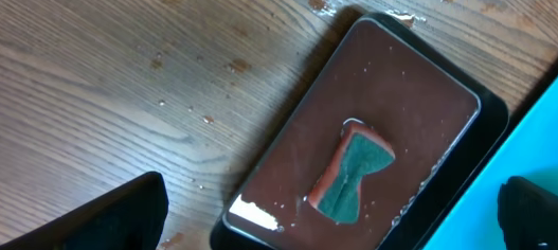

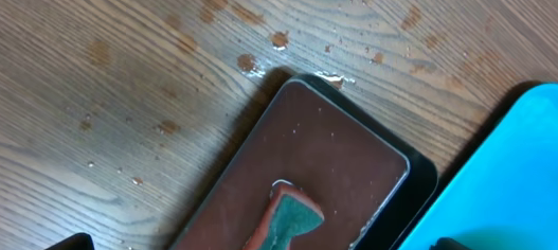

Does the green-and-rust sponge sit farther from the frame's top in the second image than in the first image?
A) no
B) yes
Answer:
B
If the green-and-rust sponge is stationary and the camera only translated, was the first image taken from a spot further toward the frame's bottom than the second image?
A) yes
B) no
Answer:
A
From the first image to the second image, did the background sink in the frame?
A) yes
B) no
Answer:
A
